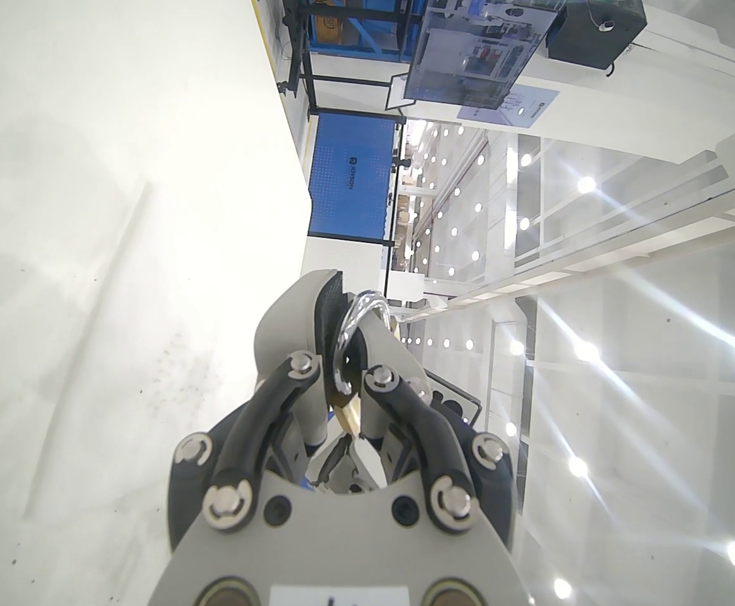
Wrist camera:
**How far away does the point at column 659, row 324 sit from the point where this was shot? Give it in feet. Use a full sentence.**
Along the camera's viewing axis, the point at column 659, row 324 is 16.9 ft out.

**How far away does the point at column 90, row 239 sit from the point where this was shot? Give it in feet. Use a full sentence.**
Along the camera's viewing axis, the point at column 90, row 239 is 0.5 ft out.

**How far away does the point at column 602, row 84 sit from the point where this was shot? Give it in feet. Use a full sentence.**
Along the camera's viewing axis, the point at column 602, row 84 is 9.2 ft out.

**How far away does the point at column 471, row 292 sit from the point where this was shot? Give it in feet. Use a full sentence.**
Along the camera's viewing axis, the point at column 471, row 292 is 22.5 ft out.

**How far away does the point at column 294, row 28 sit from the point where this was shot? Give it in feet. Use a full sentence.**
Along the camera's viewing axis, the point at column 294, row 28 is 6.5 ft out.

